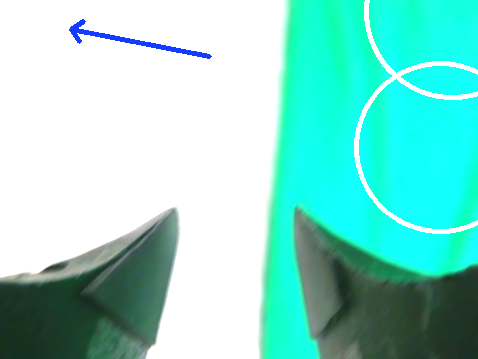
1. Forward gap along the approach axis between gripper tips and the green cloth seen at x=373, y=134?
10.0cm.
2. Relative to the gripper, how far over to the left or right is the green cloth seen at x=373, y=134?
Right by 11.0cm.
